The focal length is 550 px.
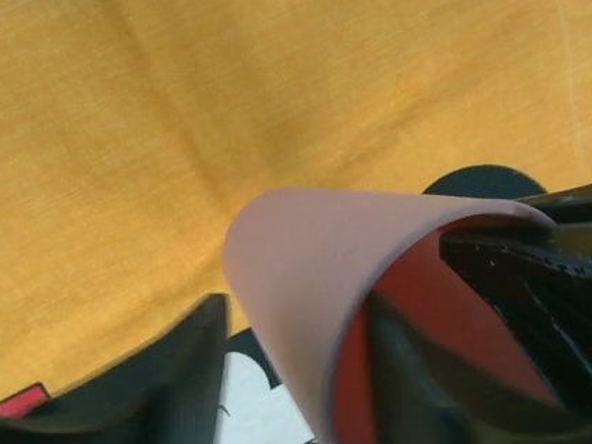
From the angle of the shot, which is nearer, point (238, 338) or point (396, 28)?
point (396, 28)

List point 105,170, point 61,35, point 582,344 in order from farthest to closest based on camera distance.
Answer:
point 105,170
point 61,35
point 582,344

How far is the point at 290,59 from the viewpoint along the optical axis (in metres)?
0.30

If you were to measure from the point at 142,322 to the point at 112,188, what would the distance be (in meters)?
0.09

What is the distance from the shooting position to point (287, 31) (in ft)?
0.96

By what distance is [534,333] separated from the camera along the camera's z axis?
15.4cm

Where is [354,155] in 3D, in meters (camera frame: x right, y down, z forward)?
(0.035, -0.040, 0.328)

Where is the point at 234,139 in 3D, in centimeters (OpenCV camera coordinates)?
(-3.4, -4.6, 30.4)

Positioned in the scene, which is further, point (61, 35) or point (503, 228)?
point (61, 35)

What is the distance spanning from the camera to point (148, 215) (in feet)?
1.00

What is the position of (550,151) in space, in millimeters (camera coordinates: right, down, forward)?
(173, -48, 369)

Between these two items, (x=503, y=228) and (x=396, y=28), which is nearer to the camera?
(x=503, y=228)

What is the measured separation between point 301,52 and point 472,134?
0.12 meters

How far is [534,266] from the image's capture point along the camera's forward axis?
13.7 centimetres

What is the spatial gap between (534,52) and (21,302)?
340 millimetres

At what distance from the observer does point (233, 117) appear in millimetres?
300

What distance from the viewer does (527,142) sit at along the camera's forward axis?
362 mm

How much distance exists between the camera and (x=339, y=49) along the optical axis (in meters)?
0.30

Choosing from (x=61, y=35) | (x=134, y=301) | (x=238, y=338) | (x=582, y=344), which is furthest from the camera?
(x=238, y=338)

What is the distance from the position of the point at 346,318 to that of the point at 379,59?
22.7cm

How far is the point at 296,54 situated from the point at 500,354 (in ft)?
0.64

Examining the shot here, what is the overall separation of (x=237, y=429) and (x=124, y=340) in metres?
0.11

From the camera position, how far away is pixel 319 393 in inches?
4.79
